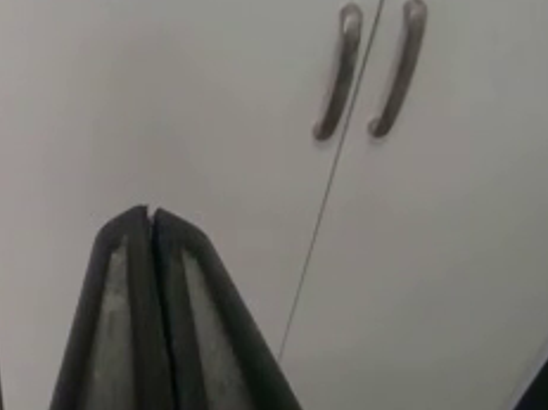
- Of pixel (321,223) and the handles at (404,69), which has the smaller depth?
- the handles at (404,69)
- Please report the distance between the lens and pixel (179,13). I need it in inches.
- 16.6 in
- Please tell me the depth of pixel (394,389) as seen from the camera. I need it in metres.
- 0.730 m
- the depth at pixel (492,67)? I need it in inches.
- 20.2 in
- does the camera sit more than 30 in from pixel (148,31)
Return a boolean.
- false
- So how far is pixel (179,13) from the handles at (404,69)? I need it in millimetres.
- 139 mm
